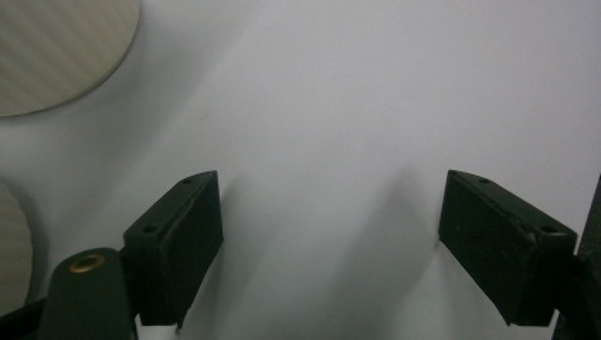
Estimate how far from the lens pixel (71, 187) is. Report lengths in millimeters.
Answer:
Pixel (71, 187) sits about 108 millimeters away.
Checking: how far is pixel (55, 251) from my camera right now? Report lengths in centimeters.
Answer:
About 10.1 centimeters from the camera.
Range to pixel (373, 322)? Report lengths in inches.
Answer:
Close to 3.9 inches.
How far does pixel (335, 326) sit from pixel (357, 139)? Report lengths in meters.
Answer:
That's roughly 0.067 meters.
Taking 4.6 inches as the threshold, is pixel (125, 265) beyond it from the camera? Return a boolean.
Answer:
false
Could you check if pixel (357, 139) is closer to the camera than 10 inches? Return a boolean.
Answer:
true
